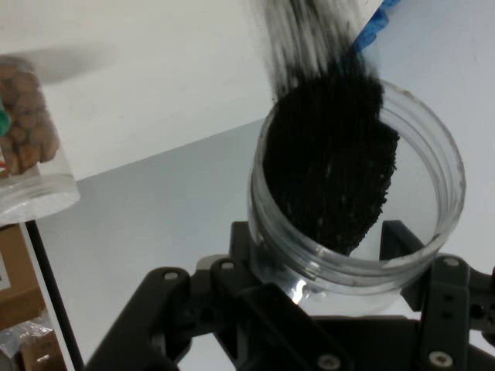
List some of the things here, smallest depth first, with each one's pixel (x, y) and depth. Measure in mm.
- clear jar of nuts: [37, 180], 350 mm
- cardboard box: [22, 301], 1183 mm
- clear plastic bag: [11, 339], 1234 mm
- cardboard box: [43, 353], 1252 mm

